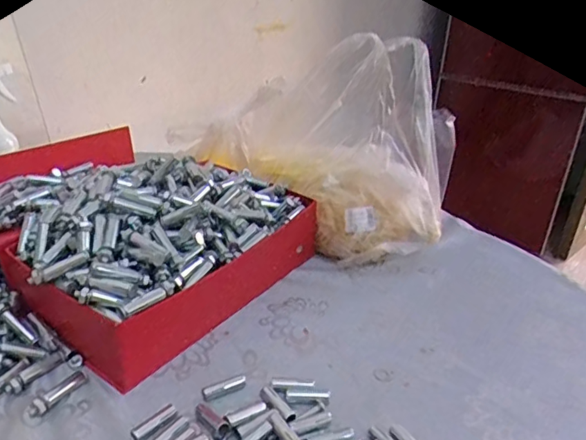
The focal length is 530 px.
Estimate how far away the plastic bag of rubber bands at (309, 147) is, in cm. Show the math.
Edges: (166, 137), (435, 137)
Actual span ~ 35.5 cm
Span in the image = 435 - 166 = 269 px
Distance = focal length * actual span / span in the image = 530 * 35.5 / 269 = 69.9 cm
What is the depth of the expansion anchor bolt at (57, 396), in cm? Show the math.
Edges: (28, 414), (83, 372)
Actual span ~ 6.0 cm
Span in the image = sqrt((83 - 28)**2 + (414 - 372)**2) = 69 px
Distance = focal length * actual span / span in the image = 530 * 6.0 / 69 = 46.1 cm
